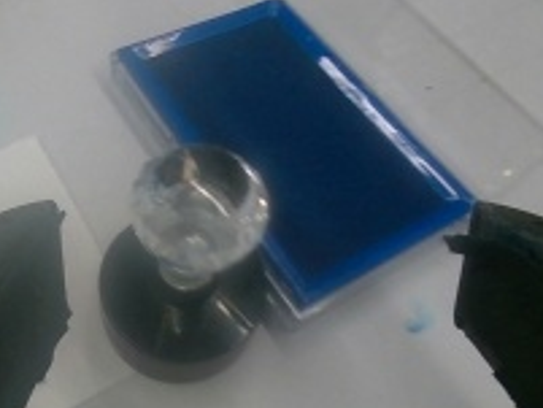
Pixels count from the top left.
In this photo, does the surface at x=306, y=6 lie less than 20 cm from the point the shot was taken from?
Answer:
no
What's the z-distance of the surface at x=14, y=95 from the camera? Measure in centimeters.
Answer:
23.7 cm
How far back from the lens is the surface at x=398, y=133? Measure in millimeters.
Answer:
241 mm
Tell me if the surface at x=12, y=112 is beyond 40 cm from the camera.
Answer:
no
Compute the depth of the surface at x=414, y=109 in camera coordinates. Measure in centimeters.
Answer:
27.4 cm
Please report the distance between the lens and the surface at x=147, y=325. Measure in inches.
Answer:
6.8 in
